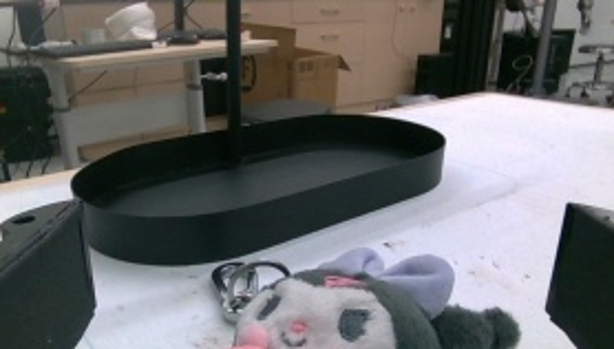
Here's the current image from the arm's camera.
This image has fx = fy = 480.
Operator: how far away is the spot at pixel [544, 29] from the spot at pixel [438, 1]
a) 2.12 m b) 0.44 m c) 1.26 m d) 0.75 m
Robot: d
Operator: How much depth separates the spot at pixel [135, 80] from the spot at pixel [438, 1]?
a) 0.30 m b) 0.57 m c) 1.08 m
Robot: c
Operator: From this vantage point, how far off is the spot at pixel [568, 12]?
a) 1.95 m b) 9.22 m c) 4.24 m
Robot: c
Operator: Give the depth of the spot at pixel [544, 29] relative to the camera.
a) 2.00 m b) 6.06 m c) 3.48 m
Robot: c
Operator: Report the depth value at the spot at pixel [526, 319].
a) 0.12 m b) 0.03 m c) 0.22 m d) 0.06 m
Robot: c
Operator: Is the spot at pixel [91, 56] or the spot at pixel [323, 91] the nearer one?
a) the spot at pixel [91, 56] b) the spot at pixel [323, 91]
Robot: a
